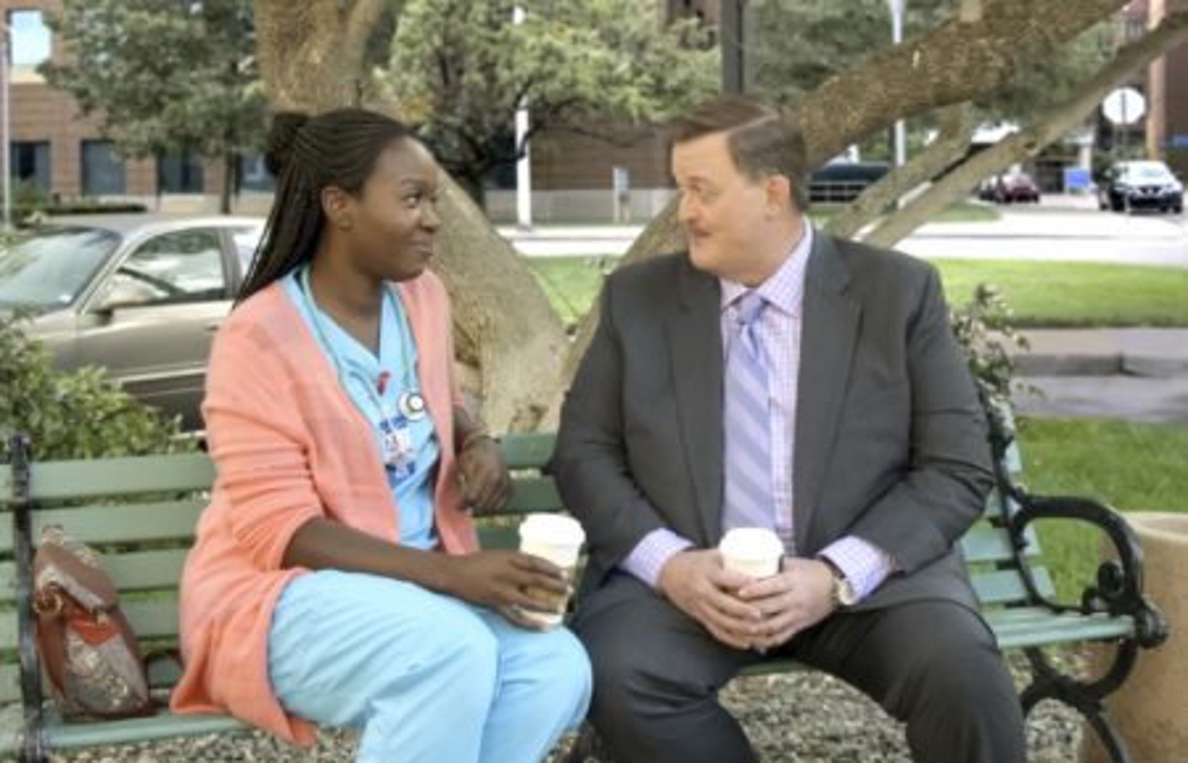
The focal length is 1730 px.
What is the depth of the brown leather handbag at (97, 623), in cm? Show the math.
Endpoints: (45, 527), (111, 719)
Actual size ≈ 38.9 cm
Size in the image = √((111 − 45)² + (719 − 527)²) = 203 px
Distance = focal length × actual size ÷ size in the image = 1730 × 38.9 ÷ 203 = 331.5 cm
